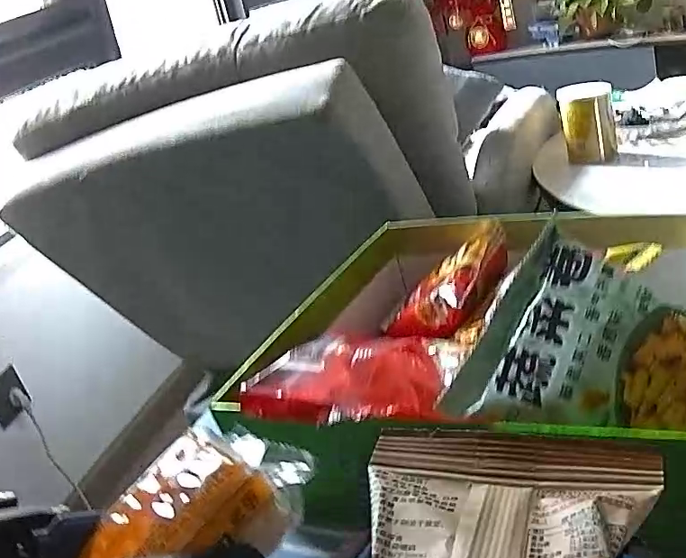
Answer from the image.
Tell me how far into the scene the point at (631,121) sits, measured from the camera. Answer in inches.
Around 41 inches
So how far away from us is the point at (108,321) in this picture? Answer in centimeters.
Around 135 centimeters
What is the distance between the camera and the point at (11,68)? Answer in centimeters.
Around 122 centimeters
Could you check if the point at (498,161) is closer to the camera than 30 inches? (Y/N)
N
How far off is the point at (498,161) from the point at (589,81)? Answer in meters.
Around 1.56 meters
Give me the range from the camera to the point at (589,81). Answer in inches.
Around 87 inches
